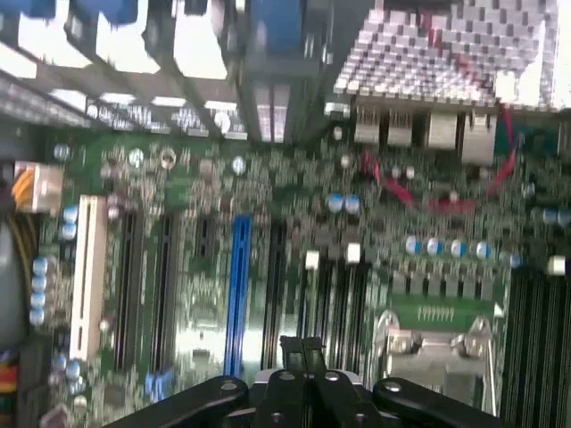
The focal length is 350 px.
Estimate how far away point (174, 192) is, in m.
0.201
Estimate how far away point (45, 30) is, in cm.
9.2
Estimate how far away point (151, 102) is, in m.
0.142
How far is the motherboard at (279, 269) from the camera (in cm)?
19.3
